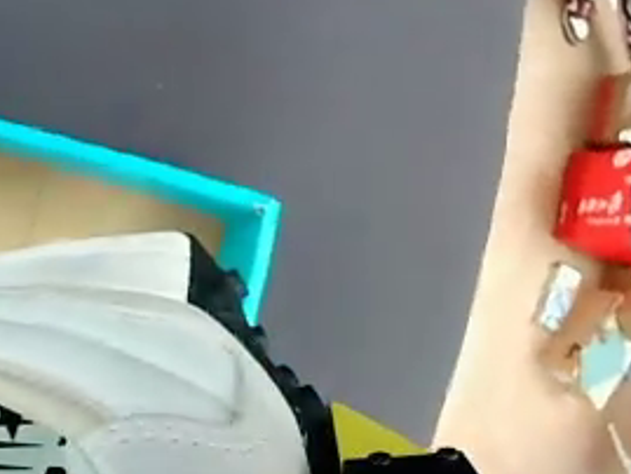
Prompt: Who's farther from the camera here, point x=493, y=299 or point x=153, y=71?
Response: point x=493, y=299

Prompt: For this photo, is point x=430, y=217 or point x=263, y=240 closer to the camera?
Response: point x=263, y=240

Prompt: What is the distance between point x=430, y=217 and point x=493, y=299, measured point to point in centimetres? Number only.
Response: 102.1

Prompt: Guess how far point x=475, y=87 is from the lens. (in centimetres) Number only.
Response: 44.0

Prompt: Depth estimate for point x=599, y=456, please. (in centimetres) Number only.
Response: 159.1

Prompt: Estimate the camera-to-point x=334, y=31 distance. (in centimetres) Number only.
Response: 39.6

